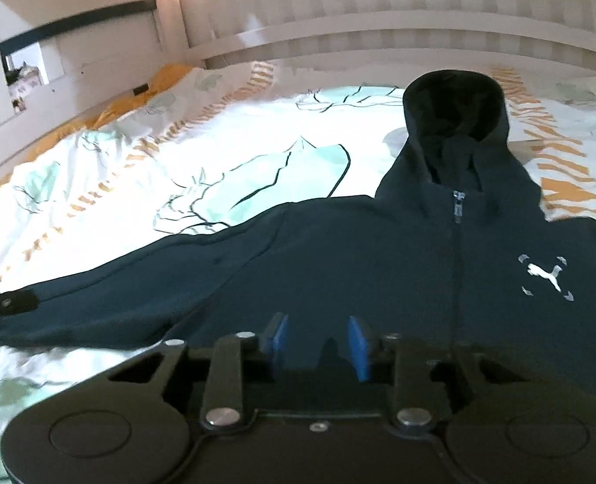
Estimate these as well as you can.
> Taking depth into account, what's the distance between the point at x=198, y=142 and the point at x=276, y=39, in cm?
67.4 cm
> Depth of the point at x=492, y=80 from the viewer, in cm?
It's roughly 32.0 cm from the lens.
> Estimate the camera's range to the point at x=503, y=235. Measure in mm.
Depth: 248 mm.
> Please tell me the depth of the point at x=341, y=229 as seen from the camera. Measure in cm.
About 29.1 cm from the camera.
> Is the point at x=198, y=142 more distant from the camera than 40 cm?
Yes
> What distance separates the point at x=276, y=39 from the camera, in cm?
104.9 cm or so.
